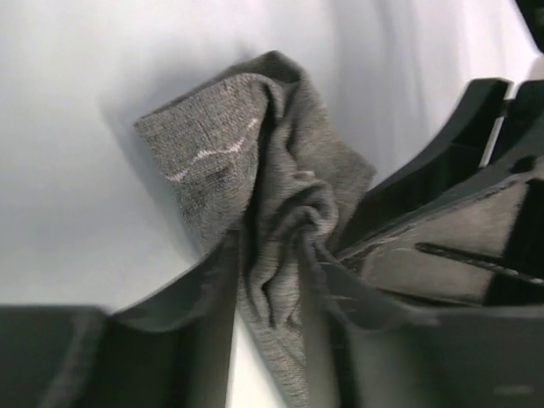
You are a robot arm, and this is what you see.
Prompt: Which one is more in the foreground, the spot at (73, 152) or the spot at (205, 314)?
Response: The spot at (205, 314).

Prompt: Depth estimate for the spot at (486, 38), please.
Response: ~32.1 cm.

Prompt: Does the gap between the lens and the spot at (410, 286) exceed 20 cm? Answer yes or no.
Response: No.

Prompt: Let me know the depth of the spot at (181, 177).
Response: ~14.3 cm.

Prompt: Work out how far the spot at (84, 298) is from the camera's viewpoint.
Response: ~13.2 cm.

